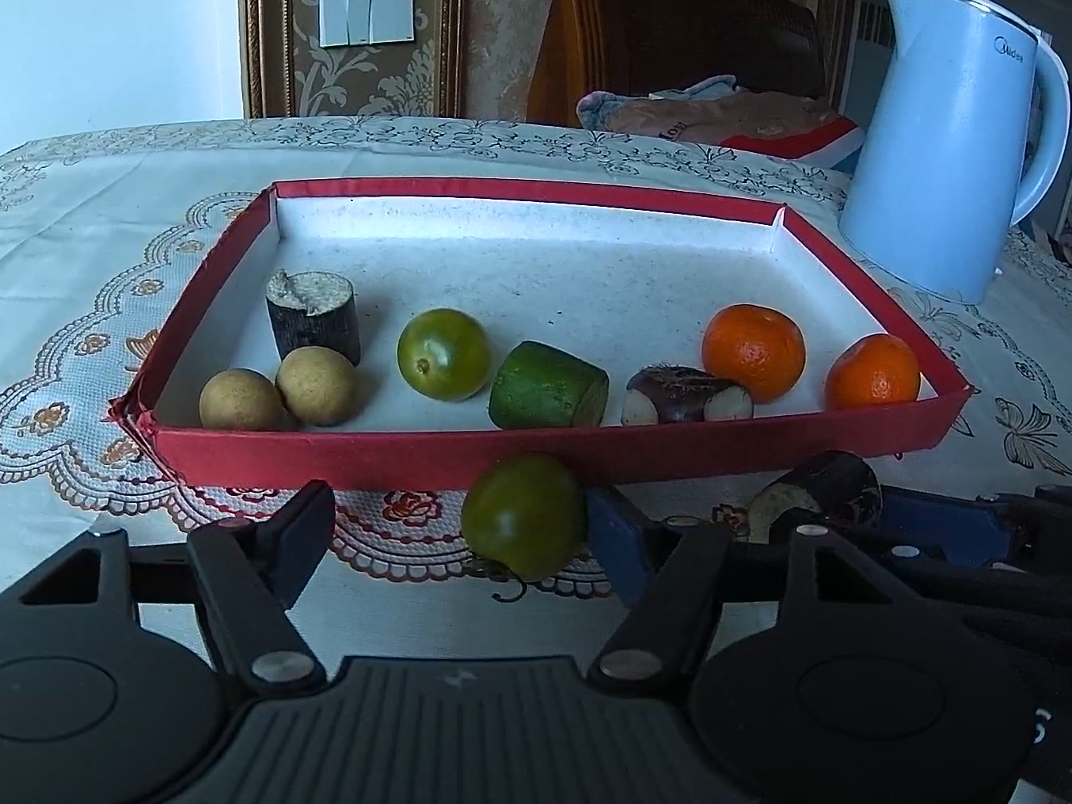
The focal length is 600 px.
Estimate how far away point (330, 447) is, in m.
0.159
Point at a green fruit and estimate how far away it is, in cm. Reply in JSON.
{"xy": [524, 517], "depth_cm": 14.1}
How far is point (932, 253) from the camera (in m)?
0.329
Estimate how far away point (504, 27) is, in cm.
108.5
